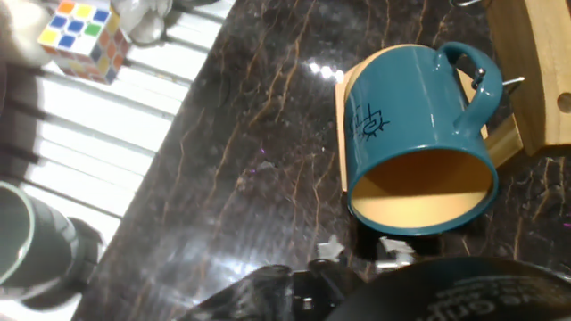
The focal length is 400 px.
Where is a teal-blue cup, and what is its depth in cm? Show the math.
Location: (423, 175)
Edge pixels: (423, 46), (423, 234)
Span in pixels = 234 - 46 = 188 px
Real span: about 12.0 cm
Depth = focal length * real span / span in pixels = 400 * 12.0 / 188 = 25.5 cm
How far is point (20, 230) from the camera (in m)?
0.34
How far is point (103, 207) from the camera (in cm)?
39.2
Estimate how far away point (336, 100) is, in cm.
42.3
